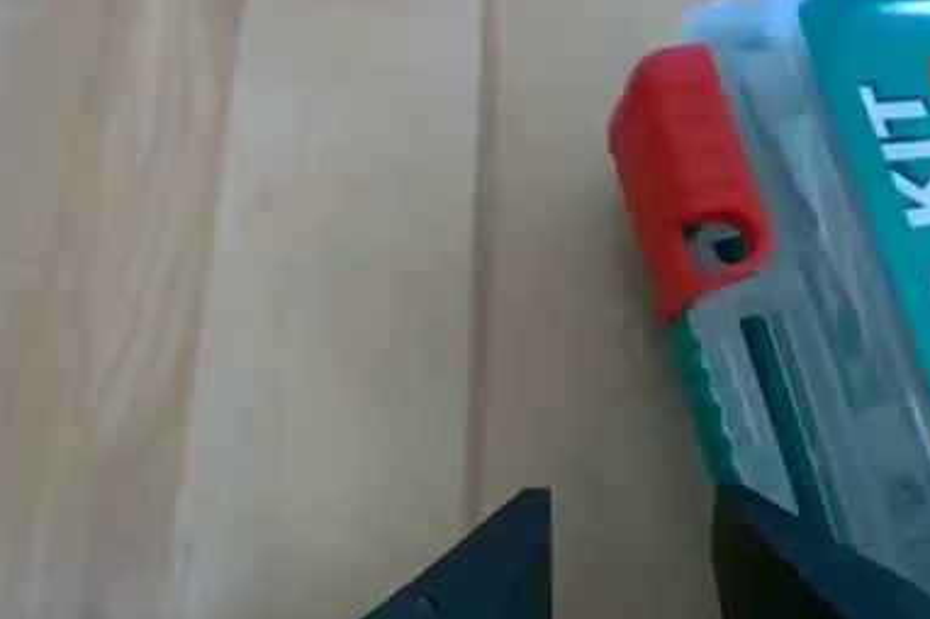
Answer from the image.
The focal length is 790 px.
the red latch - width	2.1 cm.
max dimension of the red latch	3.8 cm.
